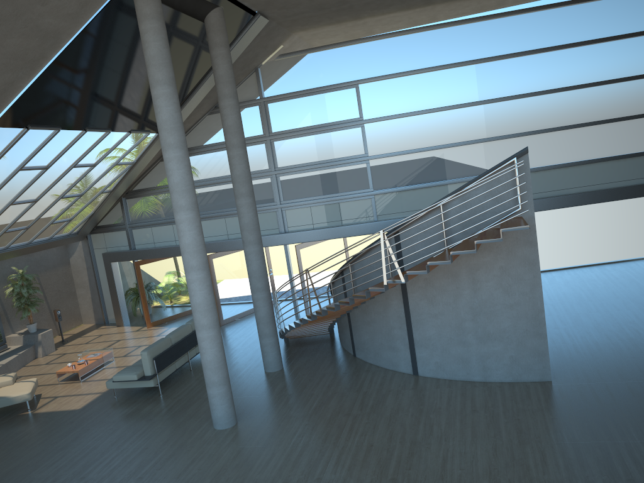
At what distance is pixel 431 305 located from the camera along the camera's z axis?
30.3ft

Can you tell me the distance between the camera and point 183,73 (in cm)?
1162

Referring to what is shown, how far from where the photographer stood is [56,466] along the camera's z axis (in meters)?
8.34

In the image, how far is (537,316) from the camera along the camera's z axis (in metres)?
8.56

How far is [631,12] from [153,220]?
1323cm

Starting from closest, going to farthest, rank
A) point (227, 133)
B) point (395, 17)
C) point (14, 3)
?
point (14, 3) < point (227, 133) < point (395, 17)

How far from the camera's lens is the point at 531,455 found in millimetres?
6752

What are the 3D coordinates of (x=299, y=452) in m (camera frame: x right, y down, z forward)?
(-0.31, 2.90, 7.67)

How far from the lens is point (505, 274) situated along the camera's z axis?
8589 millimetres

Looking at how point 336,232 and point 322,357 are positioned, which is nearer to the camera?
point 322,357

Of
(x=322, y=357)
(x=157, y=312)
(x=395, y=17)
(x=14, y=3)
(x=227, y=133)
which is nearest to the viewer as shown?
(x=14, y=3)

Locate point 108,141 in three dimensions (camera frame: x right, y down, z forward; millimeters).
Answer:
(-4681, -2185, 12227)

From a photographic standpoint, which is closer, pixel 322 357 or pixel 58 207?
pixel 322 357

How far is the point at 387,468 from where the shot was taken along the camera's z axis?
6.93 m

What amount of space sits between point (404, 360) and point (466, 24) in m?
8.24

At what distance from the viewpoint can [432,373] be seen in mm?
9487

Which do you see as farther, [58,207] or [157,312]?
[157,312]

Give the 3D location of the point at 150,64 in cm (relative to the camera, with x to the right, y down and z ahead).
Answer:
(-247, -255, 805)

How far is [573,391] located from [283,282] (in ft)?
41.4

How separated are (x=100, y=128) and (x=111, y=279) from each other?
21.5 feet

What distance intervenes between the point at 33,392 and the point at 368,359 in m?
6.63

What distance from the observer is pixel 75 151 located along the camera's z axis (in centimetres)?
1161

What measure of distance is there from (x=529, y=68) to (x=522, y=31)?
2.92 feet
